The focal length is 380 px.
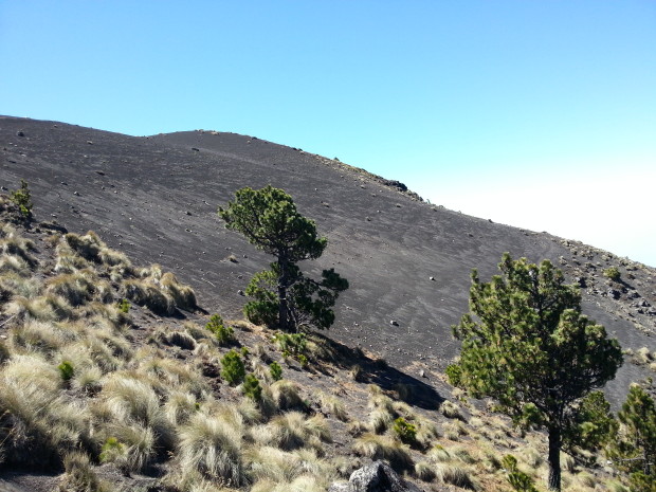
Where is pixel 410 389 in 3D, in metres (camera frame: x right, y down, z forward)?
(3.90, 6.85, 18.16)

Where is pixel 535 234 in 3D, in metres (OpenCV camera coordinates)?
(32.13, -1.80, 58.97)

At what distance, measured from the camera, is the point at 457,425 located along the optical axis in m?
15.4

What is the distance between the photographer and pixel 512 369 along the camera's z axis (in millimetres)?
11445

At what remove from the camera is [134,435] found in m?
5.98

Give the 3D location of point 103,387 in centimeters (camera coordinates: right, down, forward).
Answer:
(-418, 264, 709)

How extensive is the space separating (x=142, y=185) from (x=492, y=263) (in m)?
39.8

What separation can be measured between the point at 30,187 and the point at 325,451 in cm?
3030

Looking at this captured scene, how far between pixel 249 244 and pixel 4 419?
95.4 ft

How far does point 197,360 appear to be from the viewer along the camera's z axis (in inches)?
464

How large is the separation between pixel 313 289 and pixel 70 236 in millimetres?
12636

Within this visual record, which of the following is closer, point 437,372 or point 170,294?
point 170,294

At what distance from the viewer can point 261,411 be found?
9625 mm

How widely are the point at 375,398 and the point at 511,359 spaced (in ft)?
17.9

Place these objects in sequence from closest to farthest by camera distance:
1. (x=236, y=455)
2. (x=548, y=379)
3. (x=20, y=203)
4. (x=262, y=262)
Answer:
(x=236, y=455)
(x=548, y=379)
(x=20, y=203)
(x=262, y=262)

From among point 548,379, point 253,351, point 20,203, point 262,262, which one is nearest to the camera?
point 548,379

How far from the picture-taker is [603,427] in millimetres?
11188

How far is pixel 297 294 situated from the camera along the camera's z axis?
20.8 metres

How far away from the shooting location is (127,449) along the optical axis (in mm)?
5695

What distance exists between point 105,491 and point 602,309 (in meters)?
45.1

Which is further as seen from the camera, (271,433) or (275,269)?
(275,269)

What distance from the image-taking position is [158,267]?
21391 mm

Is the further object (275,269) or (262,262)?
(262,262)
